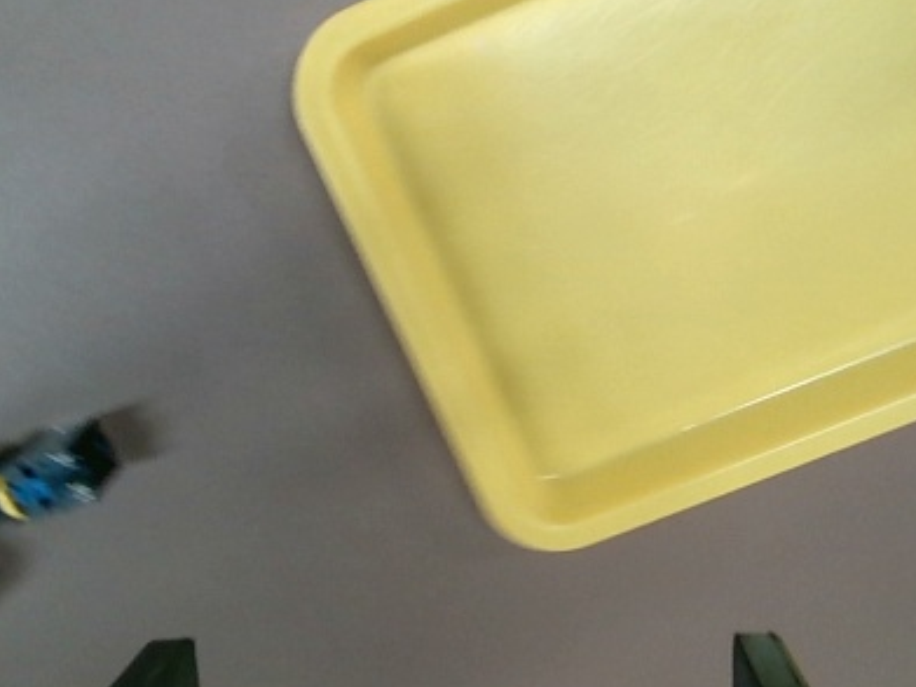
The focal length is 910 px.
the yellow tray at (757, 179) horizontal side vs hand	Right
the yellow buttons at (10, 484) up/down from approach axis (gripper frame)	Down 4.3 cm
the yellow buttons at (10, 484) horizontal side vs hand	Left
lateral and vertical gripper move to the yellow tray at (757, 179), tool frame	Right 11.8 cm, up 9.5 cm
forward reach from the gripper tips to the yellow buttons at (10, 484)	24.9 cm
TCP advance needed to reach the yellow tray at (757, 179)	25.9 cm
